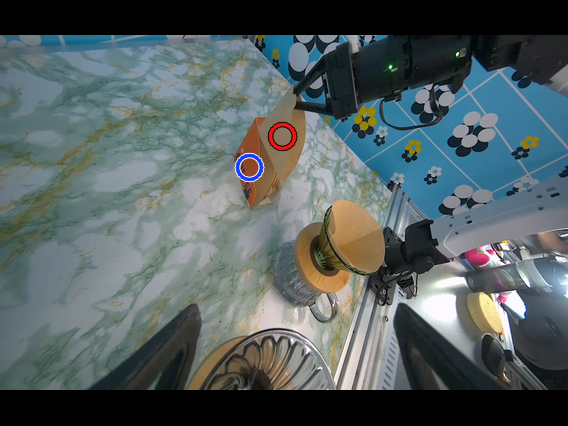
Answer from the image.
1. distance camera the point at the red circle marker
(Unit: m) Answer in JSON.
{"result_m": 0.297}
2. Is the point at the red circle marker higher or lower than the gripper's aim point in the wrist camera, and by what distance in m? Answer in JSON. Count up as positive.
{"up_m": 0.033}
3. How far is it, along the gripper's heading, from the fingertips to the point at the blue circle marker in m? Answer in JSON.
{"result_m": 0.299}
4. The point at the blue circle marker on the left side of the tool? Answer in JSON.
{"result": true}
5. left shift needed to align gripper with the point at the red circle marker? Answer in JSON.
{"result": true}
